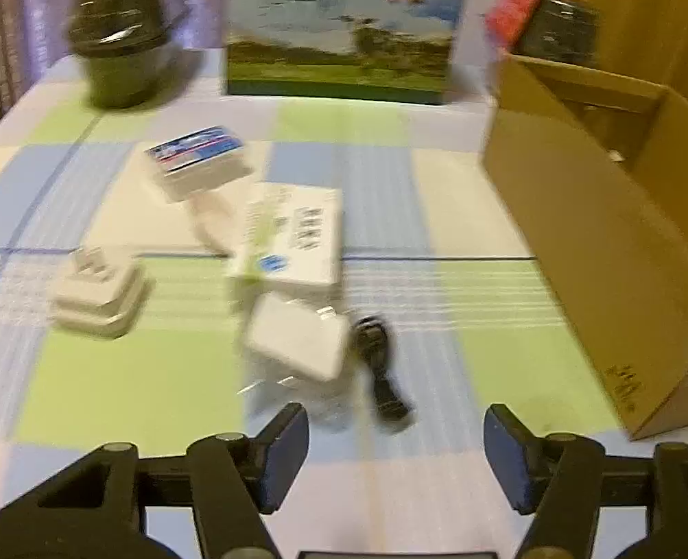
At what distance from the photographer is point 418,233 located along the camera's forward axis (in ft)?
1.440

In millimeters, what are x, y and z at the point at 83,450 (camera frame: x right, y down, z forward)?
(-156, 99, 263)

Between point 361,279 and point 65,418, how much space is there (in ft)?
0.771

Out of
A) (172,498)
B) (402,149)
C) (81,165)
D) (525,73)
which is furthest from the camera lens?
(402,149)

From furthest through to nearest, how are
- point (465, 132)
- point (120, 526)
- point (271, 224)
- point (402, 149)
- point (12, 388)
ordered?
1. point (465, 132)
2. point (402, 149)
3. point (271, 224)
4. point (12, 388)
5. point (120, 526)

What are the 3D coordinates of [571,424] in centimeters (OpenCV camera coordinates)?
(14.9, 9.7, 30.6)

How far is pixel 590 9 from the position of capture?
515 millimetres

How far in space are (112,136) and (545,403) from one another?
496 millimetres

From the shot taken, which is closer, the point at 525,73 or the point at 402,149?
the point at 525,73

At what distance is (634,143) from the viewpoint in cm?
52.2

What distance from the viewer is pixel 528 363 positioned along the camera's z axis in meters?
0.344

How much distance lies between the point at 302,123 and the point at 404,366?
33.2 cm

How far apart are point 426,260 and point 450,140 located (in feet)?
0.707

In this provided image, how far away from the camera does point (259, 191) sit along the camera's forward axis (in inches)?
16.32

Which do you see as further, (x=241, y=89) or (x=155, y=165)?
(x=241, y=89)

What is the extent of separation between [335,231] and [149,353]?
0.162 metres

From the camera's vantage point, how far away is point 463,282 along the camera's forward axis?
399 millimetres

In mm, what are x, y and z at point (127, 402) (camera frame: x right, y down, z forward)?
(-136, 74, 292)

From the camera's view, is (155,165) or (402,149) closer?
(155,165)

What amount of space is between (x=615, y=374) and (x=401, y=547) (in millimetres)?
189

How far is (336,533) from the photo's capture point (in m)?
0.245

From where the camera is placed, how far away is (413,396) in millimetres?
316

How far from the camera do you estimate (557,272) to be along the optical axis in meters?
0.389
